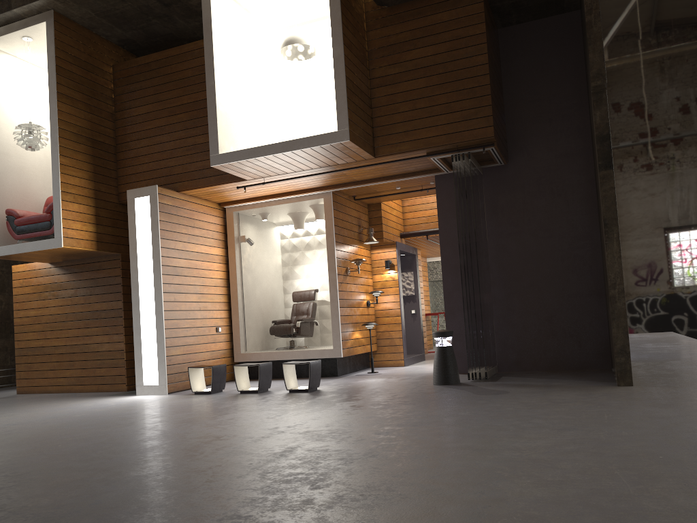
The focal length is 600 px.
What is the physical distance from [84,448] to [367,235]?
7.22 m

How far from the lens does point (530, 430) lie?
4.36m

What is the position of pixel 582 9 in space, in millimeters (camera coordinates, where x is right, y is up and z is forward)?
(2888, 3479, 7446)

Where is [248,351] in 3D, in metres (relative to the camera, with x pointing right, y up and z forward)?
(-1.75, -1.04, 10.56)

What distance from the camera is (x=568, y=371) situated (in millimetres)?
8309

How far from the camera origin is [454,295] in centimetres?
913

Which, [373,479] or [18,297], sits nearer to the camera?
[373,479]

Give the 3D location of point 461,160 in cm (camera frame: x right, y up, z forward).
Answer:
(150, 174, 801)

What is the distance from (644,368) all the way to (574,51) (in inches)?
178

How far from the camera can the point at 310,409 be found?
6.21 meters

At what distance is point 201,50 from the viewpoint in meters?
9.27

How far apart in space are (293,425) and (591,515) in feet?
10.4

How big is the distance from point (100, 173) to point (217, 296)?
8.71 ft

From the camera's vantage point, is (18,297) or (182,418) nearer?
(182,418)

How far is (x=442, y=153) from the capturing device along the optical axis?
7.88m

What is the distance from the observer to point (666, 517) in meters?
2.41

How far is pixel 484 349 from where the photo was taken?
7792mm

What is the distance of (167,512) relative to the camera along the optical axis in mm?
2934

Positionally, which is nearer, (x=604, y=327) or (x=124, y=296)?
(x=604, y=327)

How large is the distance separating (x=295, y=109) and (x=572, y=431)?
696 centimetres

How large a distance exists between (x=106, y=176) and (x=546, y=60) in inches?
273

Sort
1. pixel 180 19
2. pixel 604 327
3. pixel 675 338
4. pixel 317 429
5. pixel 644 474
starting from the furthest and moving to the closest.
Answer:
pixel 675 338 → pixel 180 19 → pixel 604 327 → pixel 317 429 → pixel 644 474

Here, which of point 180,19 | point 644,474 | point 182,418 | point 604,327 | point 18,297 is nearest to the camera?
point 644,474
